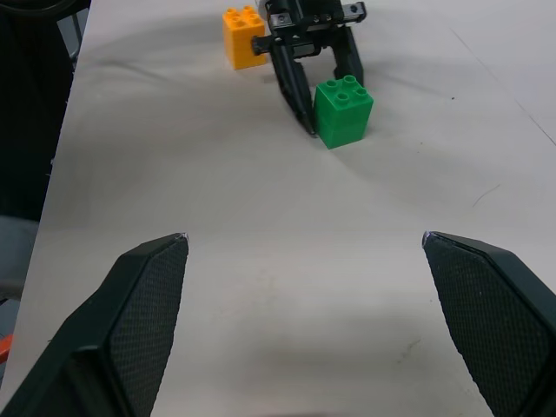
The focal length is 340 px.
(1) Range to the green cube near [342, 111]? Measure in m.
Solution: 0.231 m.
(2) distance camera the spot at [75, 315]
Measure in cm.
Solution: 6.1 cm.
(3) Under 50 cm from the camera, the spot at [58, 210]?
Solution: Yep.
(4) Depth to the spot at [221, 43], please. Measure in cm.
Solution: 33.8 cm.
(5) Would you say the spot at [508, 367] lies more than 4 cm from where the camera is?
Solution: Yep.
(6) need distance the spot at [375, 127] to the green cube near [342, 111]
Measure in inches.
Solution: 2.1 in.
